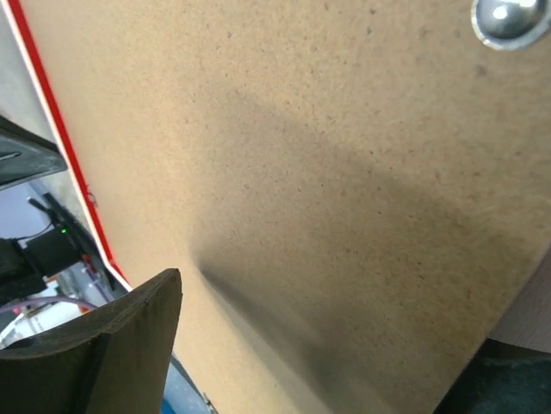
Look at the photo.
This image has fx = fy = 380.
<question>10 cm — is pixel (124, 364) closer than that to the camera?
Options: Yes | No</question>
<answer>Yes</answer>
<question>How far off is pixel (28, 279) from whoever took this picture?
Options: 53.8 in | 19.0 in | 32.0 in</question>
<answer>19.0 in</answer>
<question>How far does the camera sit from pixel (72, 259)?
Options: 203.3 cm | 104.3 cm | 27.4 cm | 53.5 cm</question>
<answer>53.5 cm</answer>
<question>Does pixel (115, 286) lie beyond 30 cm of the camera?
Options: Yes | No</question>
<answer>Yes</answer>
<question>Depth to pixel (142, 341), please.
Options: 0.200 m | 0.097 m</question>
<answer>0.097 m</answer>
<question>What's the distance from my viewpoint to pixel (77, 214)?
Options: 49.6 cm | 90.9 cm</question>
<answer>49.6 cm</answer>
